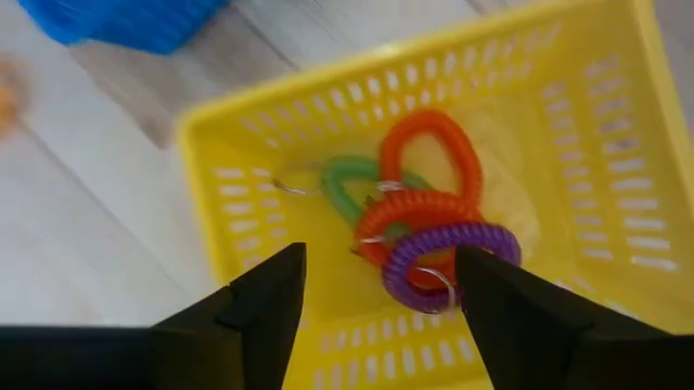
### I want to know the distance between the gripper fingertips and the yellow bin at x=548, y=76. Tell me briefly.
106 mm in a straight line.

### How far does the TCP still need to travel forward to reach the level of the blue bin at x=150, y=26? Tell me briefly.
The blue bin at x=150, y=26: 64 mm.

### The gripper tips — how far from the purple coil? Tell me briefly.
About 44 mm from the purple coil.

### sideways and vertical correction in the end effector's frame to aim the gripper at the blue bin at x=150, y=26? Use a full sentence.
It's 92 mm left and 71 mm up in the gripper's frame.

